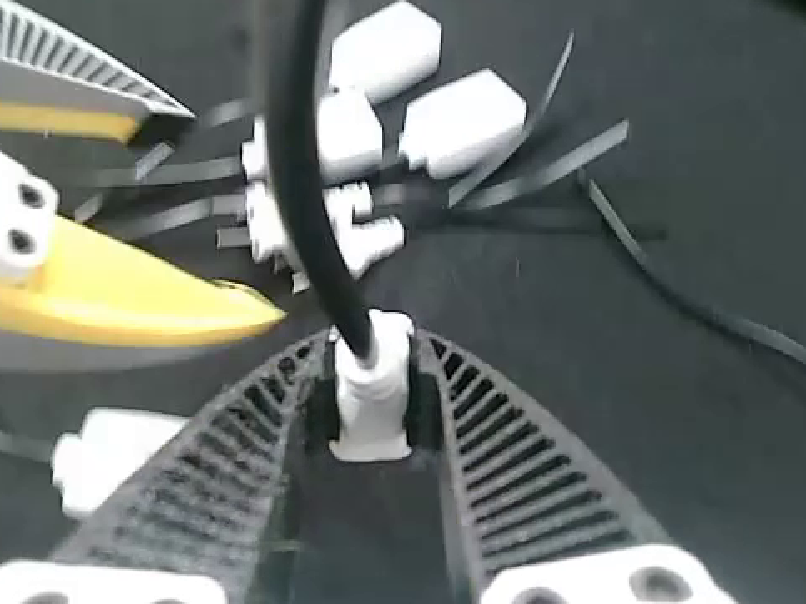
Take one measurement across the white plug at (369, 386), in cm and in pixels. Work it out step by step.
Real size ≈ 1.2 cm
Endpoints: (335, 386), (408, 387)
Apparent size = √((408 − 335)² + (387 − 386)²) = 73 px
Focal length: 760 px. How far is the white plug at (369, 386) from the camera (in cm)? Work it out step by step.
Distance = focal length × real size ÷ apparent size = 760 × 1.2 ÷ 73 = 12.5 cm
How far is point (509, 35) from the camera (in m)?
0.366
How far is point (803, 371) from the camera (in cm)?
27.2
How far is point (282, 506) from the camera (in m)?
0.091
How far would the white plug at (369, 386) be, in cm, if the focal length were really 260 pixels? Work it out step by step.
Distance = focal length × real size ÷ apparent size = 260 × 1.2 ÷ 73 = 4.3 cm
